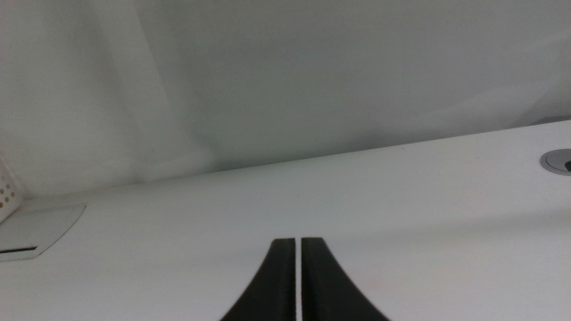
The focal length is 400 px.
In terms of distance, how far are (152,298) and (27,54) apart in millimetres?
409

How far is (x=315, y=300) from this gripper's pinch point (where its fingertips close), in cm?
3.5

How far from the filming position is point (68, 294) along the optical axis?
0.429 m

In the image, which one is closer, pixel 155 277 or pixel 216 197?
pixel 155 277

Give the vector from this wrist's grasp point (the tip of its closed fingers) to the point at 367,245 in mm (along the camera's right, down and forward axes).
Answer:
(75, 55, 287)

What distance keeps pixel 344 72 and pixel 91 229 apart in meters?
0.406

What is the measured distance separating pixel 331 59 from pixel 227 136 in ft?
0.652

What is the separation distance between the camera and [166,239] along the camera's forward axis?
19.43 inches

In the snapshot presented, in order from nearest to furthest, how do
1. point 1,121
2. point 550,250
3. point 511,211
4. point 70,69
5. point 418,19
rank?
point 550,250, point 511,211, point 418,19, point 70,69, point 1,121

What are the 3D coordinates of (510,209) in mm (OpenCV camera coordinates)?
(227, 51, 410)

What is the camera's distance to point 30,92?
604 mm

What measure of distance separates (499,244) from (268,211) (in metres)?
0.254

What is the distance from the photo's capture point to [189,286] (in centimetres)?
40.9

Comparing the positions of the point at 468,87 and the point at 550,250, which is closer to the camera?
the point at 550,250

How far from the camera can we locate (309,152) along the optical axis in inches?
24.85

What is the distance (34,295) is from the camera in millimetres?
437

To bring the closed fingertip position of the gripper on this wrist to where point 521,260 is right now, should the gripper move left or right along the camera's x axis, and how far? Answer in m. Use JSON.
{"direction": "right", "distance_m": 0.196}

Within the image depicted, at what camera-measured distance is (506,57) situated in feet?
1.763

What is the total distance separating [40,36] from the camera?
22.16 inches

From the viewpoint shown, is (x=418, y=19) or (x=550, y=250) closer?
(x=550, y=250)

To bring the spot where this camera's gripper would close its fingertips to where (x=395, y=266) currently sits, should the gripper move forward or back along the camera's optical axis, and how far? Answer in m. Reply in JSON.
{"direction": "forward", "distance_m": 0.254}

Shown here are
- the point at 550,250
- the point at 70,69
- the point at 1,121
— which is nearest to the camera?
the point at 550,250

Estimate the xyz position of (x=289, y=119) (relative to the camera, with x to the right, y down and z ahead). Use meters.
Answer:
(0.006, -0.060, 0.607)

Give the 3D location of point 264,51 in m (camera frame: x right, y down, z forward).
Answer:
(-0.029, -0.150, 0.558)

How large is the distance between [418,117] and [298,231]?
26.5cm

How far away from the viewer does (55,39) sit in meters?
0.565

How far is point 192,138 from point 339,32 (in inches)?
10.84
